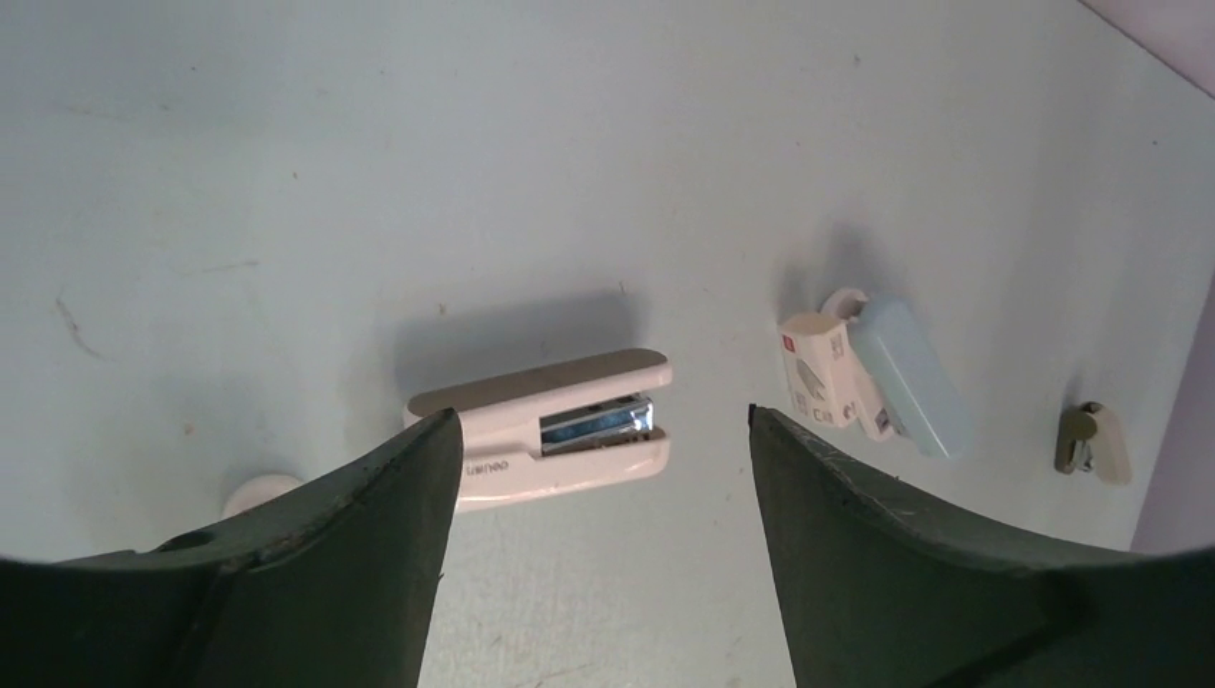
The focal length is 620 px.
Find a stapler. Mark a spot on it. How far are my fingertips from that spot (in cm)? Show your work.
Where the fingertips would meet: at (604, 420), depth ~ 14.9 cm
Stapler: at (563, 436), depth ~ 22.8 cm
Ahead = object depth - fingertip depth = 22.8 - 14.9 = 7.9 cm
Right of the fingertips ~ -1.6 cm
Down from the fingertips ~ 1.6 cm
Straight-line distance = sqrt(ahead**2 + right**2 + down**2) = sqrt(7.9**2 + (-1.6)**2 + 1.6**2) = 8.2 cm
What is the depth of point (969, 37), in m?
0.33
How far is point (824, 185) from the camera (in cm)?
30.3
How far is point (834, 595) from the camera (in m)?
0.09
